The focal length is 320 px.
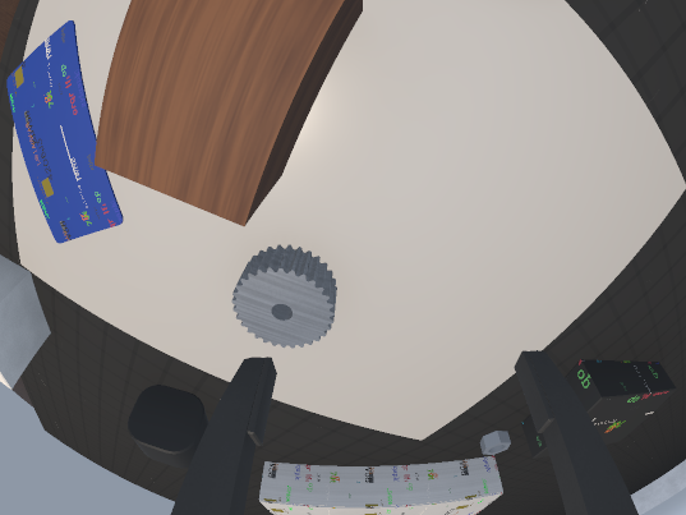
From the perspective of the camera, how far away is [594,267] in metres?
0.11

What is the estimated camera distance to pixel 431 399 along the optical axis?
0.15 meters

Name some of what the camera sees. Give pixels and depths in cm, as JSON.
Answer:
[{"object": "nut", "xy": [495, 440], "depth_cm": 17.3}, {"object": "gear", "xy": [289, 289], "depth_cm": 10.0}, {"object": "card", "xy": [61, 139], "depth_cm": 8.6}, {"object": "book", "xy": [378, 495], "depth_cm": 18.6}, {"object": "cube", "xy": [21, 313], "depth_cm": 11.6}, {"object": "block", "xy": [221, 79], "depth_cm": 4.9}]

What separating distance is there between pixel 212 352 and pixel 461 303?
11.6cm

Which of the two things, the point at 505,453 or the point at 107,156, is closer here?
the point at 107,156

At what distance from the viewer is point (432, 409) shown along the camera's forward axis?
160 millimetres

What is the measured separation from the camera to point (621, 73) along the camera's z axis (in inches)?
2.57

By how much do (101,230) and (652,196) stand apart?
232mm

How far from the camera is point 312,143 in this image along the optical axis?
90 mm

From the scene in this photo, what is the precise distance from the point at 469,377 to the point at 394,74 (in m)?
0.14

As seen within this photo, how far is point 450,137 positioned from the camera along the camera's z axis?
0.283ft

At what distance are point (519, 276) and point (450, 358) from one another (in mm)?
51

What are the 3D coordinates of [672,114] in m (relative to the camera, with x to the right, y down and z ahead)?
(0.128, -0.061, 0.067)

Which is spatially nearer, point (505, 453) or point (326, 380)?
point (326, 380)

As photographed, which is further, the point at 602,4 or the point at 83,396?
the point at 83,396

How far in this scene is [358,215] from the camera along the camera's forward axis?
0.333 ft

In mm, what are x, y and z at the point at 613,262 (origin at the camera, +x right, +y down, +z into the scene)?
(119, 0, 104)

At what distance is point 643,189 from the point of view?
0.09 m
